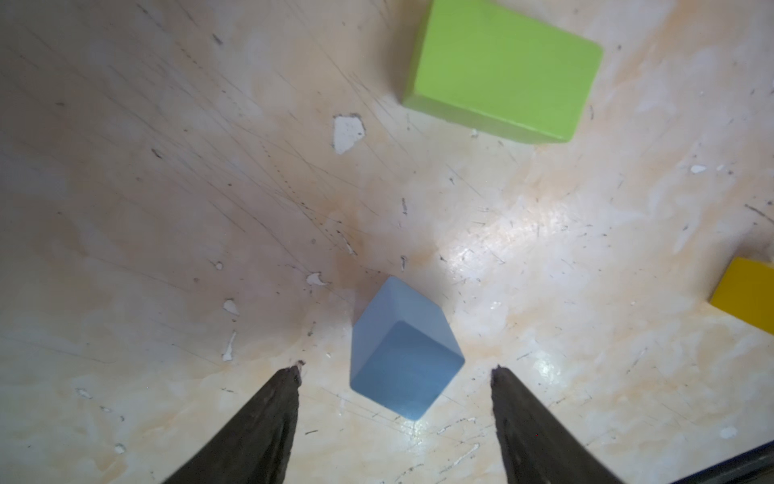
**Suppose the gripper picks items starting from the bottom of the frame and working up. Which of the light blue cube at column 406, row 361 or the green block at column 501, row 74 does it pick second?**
The green block.

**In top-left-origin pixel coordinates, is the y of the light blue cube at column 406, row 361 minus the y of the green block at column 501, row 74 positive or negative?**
Positive.

